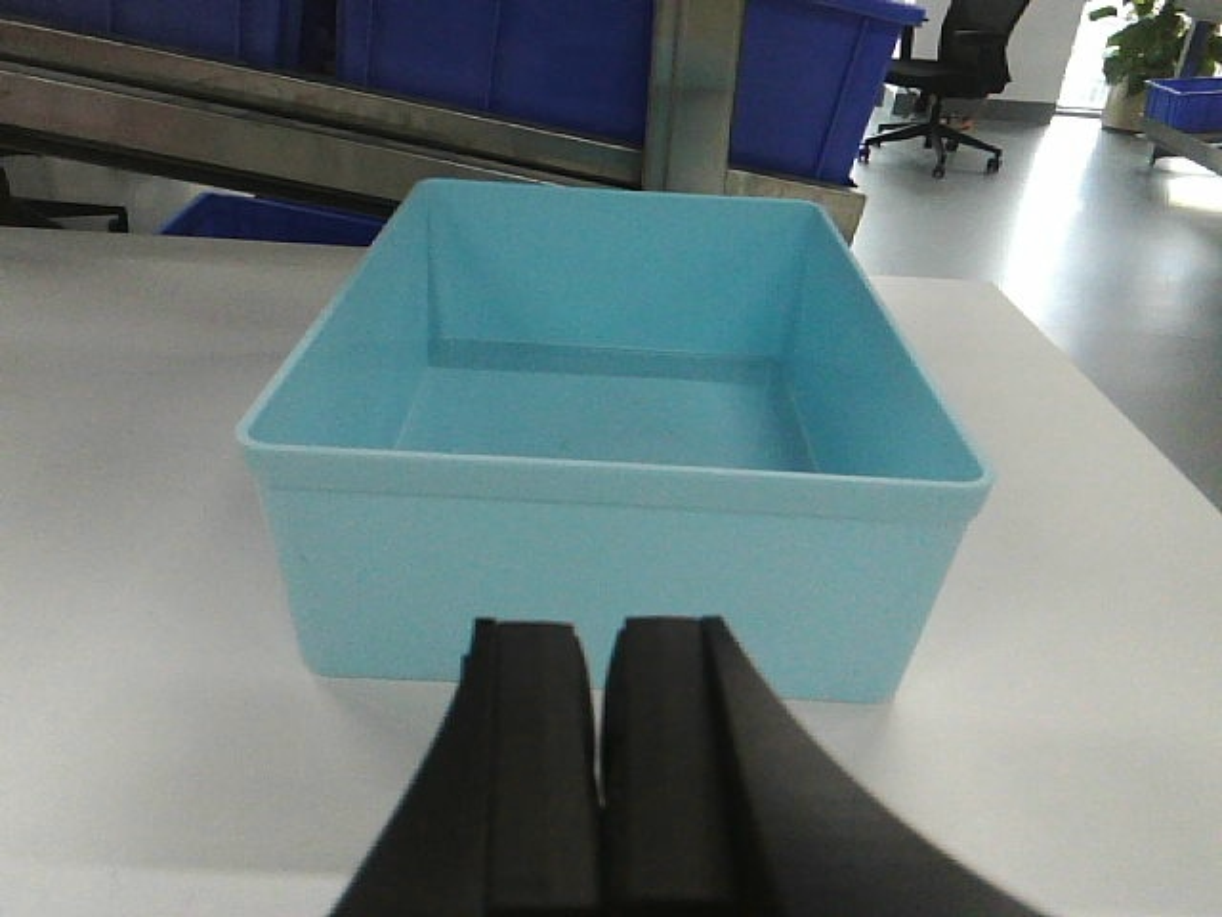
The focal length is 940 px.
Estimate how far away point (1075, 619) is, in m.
0.41
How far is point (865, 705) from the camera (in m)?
0.36
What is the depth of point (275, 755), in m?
0.32
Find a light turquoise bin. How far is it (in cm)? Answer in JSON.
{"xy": [596, 409], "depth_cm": 53.8}
